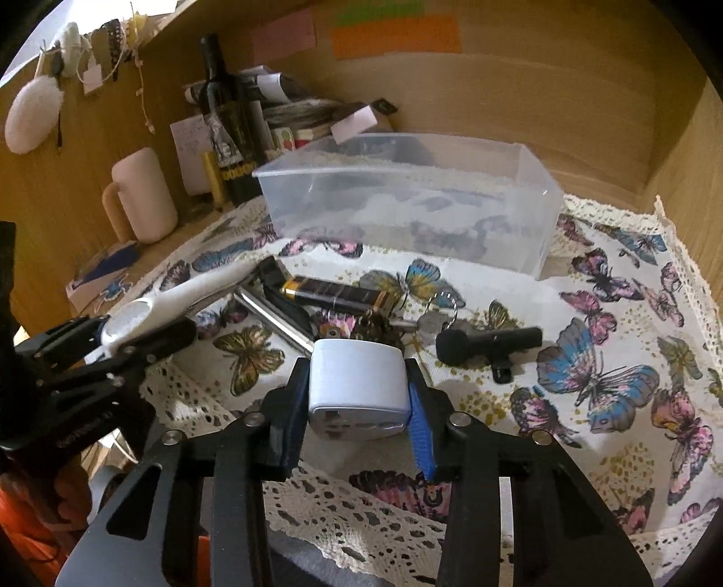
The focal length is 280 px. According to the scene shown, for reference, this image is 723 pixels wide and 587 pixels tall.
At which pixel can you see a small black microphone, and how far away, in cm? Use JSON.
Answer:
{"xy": [488, 343], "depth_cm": 13.5}

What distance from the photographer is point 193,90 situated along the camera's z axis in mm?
325

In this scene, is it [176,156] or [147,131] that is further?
[176,156]

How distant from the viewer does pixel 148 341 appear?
4.67 inches

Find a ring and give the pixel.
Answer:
[429, 321]

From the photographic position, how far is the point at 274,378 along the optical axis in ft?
0.51

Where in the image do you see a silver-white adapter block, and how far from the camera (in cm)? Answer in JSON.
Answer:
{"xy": [357, 384], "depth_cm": 9.4}

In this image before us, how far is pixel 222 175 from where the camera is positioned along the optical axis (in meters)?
0.36

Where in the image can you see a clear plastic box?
(407, 203)

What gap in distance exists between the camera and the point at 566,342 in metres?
0.14

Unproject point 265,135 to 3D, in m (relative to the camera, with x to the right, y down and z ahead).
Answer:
(-0.134, -0.250, 0.357)

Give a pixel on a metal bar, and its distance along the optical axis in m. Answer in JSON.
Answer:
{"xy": [271, 316], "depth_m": 0.180}

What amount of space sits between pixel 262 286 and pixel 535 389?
20.1cm

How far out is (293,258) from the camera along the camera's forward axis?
0.25 m

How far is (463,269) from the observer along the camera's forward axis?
0.679 ft

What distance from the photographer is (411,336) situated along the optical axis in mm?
168

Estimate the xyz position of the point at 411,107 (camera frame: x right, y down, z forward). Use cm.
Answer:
(9.0, -30.1, 35.4)

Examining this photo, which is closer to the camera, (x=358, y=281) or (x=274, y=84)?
(x=358, y=281)

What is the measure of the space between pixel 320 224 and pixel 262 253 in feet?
0.21

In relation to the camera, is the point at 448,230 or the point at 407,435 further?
the point at 448,230

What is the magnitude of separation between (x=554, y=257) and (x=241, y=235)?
12.86 inches
